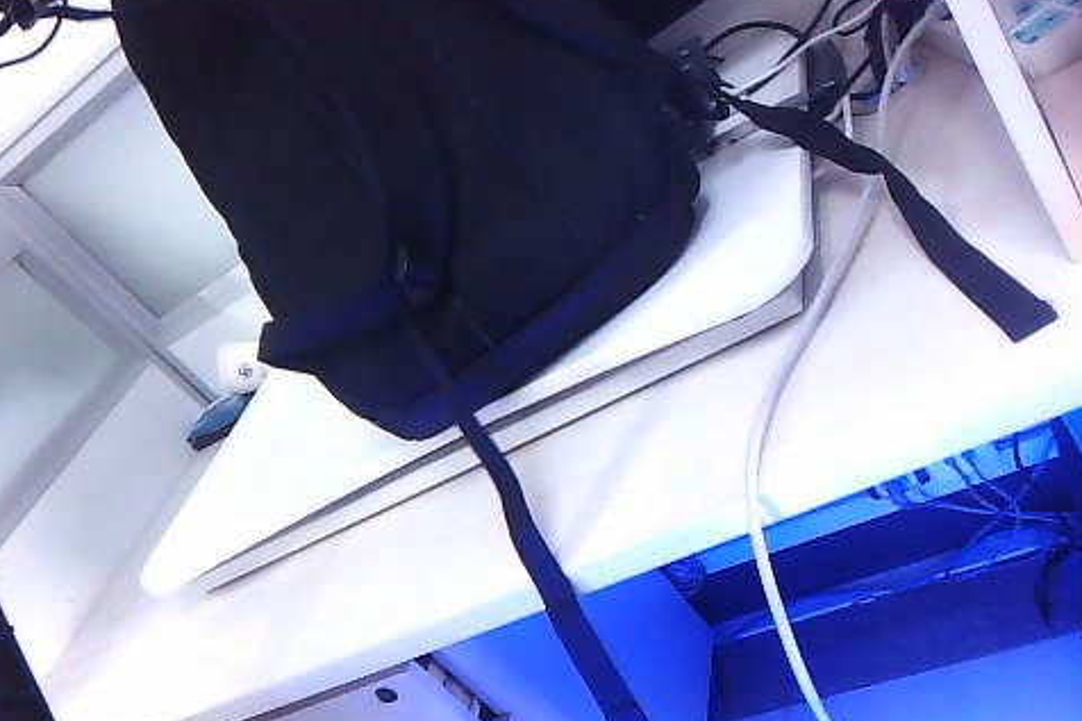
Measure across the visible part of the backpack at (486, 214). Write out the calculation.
Physical size ≈ 36.1 cm
Edges: (317, 376), (655, 55)
Size in the image = √((655 − 317)² + (376 − 55)²) = 466 px
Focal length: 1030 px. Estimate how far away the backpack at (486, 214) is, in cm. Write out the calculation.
Depth = focal length × physical size ÷ size in the image = 1030 × 36.1 ÷ 466 = 79.8 cm
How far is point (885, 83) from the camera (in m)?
0.864
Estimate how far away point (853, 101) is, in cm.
88.2
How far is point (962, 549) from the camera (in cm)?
150.4
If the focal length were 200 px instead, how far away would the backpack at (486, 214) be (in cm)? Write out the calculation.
Depth = focal length × physical size ÷ size in the image = 200 × 36.1 ÷ 466 = 15.5 cm
